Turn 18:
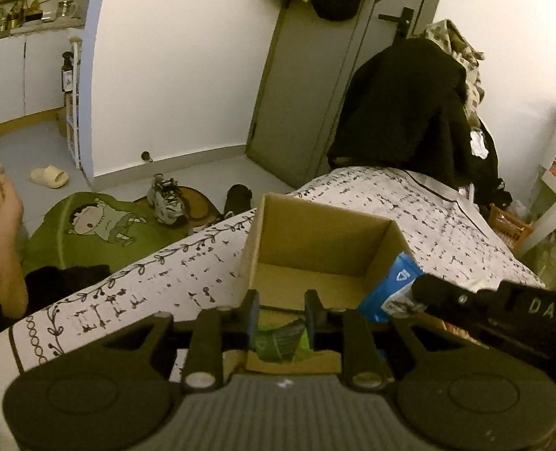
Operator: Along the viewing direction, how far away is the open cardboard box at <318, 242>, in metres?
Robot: 0.33
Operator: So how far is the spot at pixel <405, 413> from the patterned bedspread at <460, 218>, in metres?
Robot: 0.65
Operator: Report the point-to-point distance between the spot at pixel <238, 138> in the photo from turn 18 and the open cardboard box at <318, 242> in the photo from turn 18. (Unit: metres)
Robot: 1.38
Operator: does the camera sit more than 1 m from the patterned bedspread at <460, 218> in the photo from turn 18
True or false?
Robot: False
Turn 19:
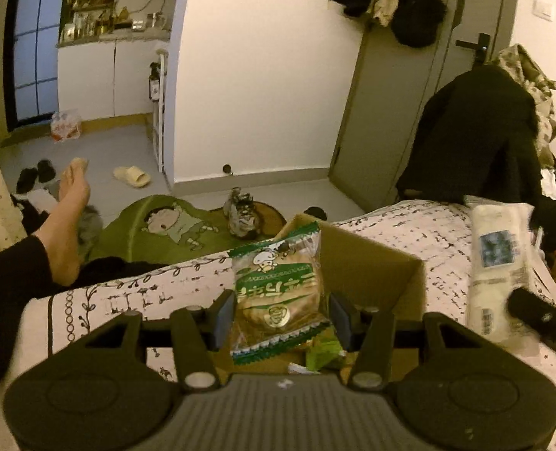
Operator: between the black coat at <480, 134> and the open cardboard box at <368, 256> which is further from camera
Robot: black coat
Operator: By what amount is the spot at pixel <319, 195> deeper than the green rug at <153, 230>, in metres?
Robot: 0.46
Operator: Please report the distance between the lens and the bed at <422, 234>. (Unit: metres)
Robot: 0.47
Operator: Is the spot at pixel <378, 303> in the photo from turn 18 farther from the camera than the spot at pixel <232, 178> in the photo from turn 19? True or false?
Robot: False
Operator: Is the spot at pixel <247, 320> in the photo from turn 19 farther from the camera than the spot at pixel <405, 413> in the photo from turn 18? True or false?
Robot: True
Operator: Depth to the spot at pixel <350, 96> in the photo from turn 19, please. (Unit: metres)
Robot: 1.43
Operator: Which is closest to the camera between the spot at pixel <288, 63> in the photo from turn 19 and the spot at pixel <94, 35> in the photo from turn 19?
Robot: spot at pixel <288, 63> in the photo from turn 19
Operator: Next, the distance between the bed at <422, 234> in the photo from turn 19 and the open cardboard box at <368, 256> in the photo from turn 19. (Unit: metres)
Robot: 0.24
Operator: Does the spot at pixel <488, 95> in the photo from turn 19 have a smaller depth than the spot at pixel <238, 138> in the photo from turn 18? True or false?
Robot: True
